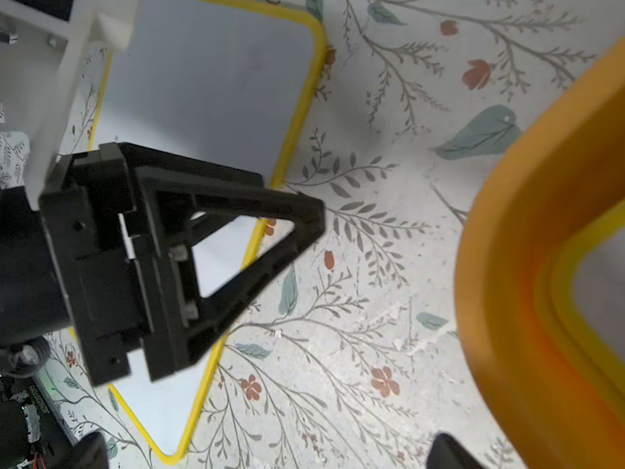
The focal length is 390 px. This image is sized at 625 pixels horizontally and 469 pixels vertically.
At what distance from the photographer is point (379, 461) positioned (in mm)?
199

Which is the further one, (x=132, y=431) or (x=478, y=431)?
(x=132, y=431)

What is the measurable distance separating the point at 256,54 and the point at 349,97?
7.3 cm

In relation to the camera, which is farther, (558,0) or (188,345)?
(558,0)

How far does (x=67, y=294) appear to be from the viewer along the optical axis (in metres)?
0.11

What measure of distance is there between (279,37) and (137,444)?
0.985 feet

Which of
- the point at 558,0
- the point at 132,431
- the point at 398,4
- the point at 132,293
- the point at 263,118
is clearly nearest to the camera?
the point at 132,293

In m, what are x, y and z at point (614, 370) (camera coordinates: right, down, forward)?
(0.095, 0.040, 0.137)

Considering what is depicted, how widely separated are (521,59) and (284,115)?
0.12m

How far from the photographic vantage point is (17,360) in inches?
5.24

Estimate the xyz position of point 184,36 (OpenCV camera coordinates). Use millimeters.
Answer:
(-94, -133, 275)

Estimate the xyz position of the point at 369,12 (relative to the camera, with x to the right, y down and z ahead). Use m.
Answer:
(0.027, -0.104, 0.202)

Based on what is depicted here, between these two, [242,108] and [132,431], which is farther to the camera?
[132,431]

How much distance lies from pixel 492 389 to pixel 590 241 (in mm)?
64

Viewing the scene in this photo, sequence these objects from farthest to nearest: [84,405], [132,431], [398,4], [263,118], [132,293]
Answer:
1. [84,405]
2. [132,431]
3. [263,118]
4. [398,4]
5. [132,293]

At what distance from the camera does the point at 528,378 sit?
0.11 metres

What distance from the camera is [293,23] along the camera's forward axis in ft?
0.74

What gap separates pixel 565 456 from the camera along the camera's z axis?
10.2 centimetres

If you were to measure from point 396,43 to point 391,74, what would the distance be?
0.01 meters

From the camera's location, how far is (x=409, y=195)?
0.628 ft

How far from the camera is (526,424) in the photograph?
10.4 cm

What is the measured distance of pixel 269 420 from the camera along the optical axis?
23.4 centimetres

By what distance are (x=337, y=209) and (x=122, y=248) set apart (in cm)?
11.9
